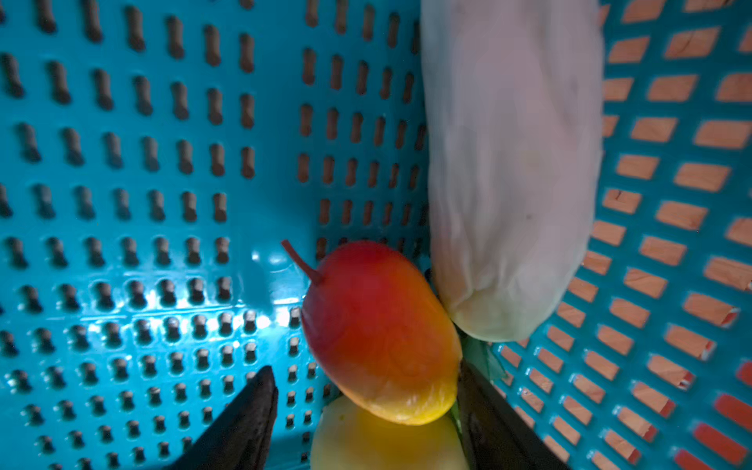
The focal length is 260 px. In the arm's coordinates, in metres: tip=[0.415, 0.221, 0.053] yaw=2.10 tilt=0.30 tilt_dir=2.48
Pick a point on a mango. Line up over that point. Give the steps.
Mango: pixel (378, 325)
Where the gripper would land: (364, 377)
Offset right in the image ≈ 0.002 m
Offset up in the image ≈ 0.027 m
Image right, in the arm's axes = (cos(yaw), sin(yaw)) = (cos(2.10), sin(2.10)) = (-0.505, 0.863)
Image up, in the arm's axes = (-sin(yaw), cos(yaw)) = (-0.863, -0.505)
Move = offset right · image right + offset up · image up = 0.002 · (-0.505, 0.863) + 0.027 · (-0.863, -0.505) = (-0.024, -0.012) m
New position = tip + move = (0.415, 0.221) + (-0.024, -0.012) = (0.391, 0.209) m
Distance to move = √((-0.024)² + (-0.012)²) = 0.027 m
Lined up before the move (within 0.02 m)? 0.027 ≥ 0.02, so no
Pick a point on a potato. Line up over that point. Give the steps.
Potato: pixel (387, 443)
Where the gripper would land: (364, 377)
Offset right in the image ≈ 0.010 m
Offset up in the image ≈ -0.037 m
Image right, in the arm's axes = (cos(yaw), sin(yaw)) = (cos(2.10), sin(2.10)) = (-0.505, 0.863)
Image up, in the arm's axes = (-sin(yaw), cos(yaw)) = (-0.863, -0.505)
Move = offset right · image right + offset up · image up = 0.010 · (-0.505, 0.863) + (-0.037) · (-0.863, -0.505) = (0.027, 0.027) m
New position = tip + move = (0.415, 0.221) + (0.027, 0.027) = (0.442, 0.248) m
Distance to move = √(0.027² + 0.027²) = 0.038 m
Lined up before the move (within 0.02 m)? 0.038 ≥ 0.02, so no
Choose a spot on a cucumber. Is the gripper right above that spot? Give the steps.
Cucumber: pixel (508, 163)
Where the gripper would land: (364, 377)
Offset right in the image ≈ 0.036 m
Offset up in the image ≈ 0.070 m
Image right, in the arm's axes = (cos(yaw), sin(yaw)) = (cos(2.10), sin(2.10)) = (-0.505, 0.863)
Image up, in the arm's axes = (-sin(yaw), cos(yaw)) = (-0.863, -0.505)
Move = offset right · image right + offset up · image up = 0.036 · (-0.505, 0.863) + 0.070 · (-0.863, -0.505) = (-0.079, -0.004) m
New position = tip + move = (0.415, 0.221) + (-0.079, -0.004) = (0.336, 0.217) m
Distance to move = √((-0.079)² + (-0.004)²) = 0.079 m
Lined up (within 0.02 m)? 0.079 ≥ 0.02, so no
